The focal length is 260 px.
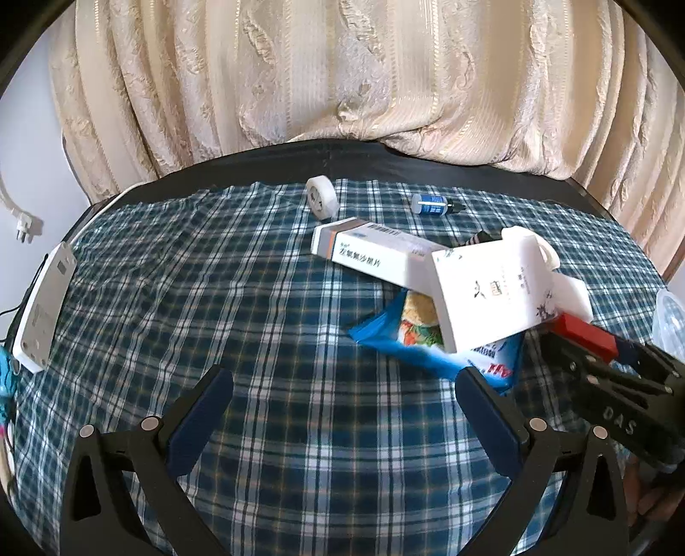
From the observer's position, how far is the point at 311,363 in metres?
0.156

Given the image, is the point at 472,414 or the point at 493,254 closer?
the point at 472,414

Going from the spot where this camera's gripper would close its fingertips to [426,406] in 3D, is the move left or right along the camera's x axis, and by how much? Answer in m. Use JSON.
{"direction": "right", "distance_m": 0.048}

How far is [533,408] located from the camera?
0.411ft

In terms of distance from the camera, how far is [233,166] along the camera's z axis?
0.360 metres

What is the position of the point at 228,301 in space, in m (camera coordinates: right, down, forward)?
(-0.087, 0.009, 0.189)

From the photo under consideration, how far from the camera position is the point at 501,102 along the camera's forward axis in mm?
275

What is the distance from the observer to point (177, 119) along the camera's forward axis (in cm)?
33.0

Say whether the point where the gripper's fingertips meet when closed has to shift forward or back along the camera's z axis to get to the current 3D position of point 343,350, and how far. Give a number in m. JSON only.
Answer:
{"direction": "forward", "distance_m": 0.031}

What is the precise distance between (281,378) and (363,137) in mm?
362

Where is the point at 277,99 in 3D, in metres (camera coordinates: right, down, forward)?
(-0.102, -0.296, 0.322)

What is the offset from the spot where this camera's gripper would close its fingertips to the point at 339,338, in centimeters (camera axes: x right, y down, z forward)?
(-0.2, -0.4, 3.6)

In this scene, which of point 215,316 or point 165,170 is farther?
point 165,170

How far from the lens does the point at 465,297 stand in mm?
118

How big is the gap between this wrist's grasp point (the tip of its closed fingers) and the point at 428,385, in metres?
0.057

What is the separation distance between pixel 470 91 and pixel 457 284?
404 millimetres

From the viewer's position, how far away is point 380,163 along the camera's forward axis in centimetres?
34.8

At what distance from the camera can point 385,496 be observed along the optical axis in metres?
0.103

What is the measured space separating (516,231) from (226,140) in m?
0.459

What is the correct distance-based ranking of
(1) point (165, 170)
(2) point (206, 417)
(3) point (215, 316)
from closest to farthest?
(2) point (206, 417) < (3) point (215, 316) < (1) point (165, 170)

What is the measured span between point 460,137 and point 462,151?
2.8 centimetres

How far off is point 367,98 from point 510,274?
35.9cm

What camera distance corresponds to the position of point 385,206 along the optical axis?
27.0 centimetres

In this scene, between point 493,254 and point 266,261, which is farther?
point 266,261

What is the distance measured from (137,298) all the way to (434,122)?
18.03 inches

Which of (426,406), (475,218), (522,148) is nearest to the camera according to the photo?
(426,406)

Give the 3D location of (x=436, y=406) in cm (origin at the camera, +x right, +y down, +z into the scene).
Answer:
(5.4, 6.7, 13.5)
